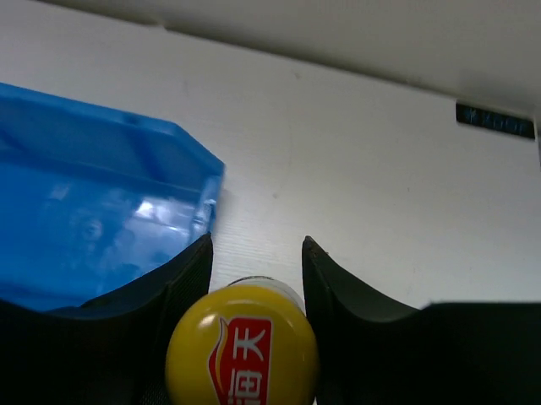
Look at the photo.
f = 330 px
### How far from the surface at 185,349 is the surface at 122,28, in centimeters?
42.8 cm

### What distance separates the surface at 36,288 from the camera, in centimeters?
29.7 cm

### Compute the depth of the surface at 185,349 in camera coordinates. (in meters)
0.074 m

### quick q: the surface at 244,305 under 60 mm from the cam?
no

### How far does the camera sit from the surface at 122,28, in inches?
15.3 in

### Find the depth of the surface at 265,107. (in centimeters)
38.4 cm

